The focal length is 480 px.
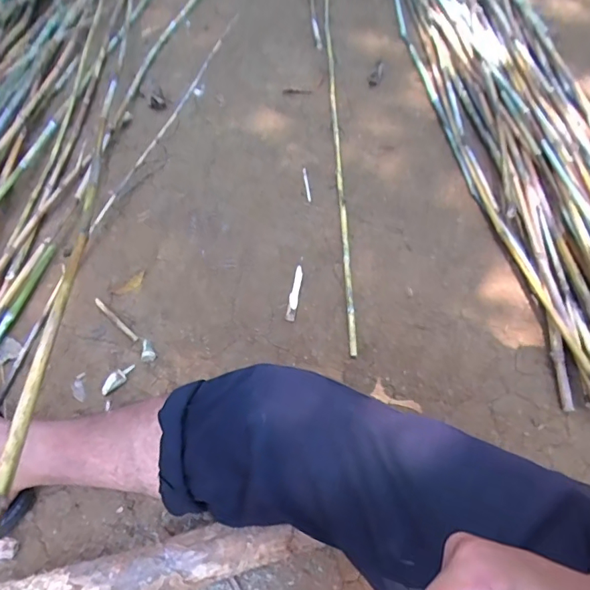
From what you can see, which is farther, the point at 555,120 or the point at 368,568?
the point at 555,120

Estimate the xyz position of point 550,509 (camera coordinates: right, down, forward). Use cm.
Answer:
(21.9, 18.4, 41.4)

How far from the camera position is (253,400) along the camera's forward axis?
49.7cm

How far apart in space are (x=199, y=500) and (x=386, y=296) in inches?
21.73

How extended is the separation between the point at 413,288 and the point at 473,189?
39.2cm

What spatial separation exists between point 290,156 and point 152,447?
0.896 m

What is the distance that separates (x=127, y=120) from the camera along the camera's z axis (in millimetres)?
1226

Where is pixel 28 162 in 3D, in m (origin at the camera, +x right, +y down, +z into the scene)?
(-0.606, -0.300, 1.096)

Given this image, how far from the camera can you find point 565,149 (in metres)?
1.093

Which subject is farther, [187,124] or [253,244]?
[187,124]

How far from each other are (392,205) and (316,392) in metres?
0.735

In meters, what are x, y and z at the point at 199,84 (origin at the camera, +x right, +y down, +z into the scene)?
(-0.267, -0.586, 1.343)

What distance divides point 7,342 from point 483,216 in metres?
0.987

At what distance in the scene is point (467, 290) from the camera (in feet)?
3.180

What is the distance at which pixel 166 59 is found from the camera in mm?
1492

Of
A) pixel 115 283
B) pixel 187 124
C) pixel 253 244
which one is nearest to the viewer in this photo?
pixel 115 283

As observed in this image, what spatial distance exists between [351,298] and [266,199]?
1.107 feet

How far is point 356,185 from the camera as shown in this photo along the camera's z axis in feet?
3.848

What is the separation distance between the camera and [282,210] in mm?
1093

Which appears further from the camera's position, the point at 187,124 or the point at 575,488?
the point at 187,124

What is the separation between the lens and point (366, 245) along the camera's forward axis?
1043mm

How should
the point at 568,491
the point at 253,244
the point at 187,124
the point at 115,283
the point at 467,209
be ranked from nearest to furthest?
1. the point at 568,491
2. the point at 115,283
3. the point at 253,244
4. the point at 467,209
5. the point at 187,124

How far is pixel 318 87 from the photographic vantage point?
1.579 m
